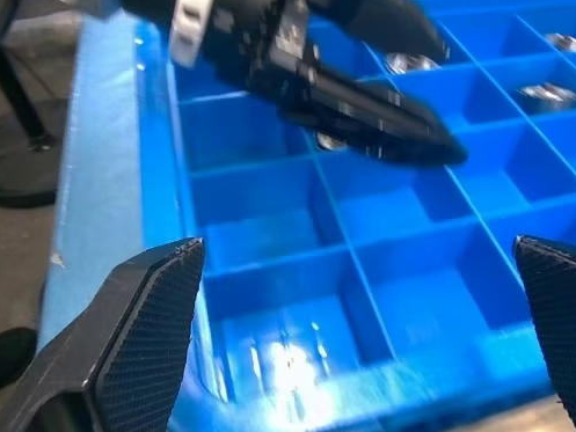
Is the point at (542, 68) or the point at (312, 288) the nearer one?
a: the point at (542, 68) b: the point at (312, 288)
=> b
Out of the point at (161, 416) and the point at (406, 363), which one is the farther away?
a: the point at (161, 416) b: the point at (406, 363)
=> b
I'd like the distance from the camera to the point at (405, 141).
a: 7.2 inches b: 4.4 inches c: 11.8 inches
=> a
